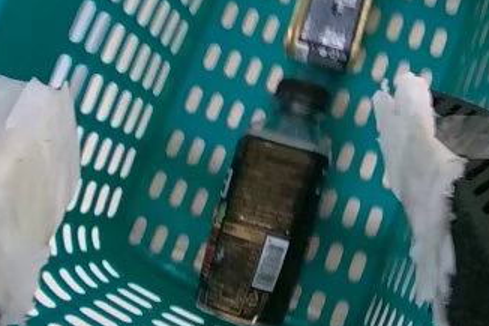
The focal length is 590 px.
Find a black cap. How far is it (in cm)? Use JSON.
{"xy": [293, 89], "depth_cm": 41.0}
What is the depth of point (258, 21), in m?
0.462
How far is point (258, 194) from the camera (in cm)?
38.1
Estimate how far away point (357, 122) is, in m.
0.441
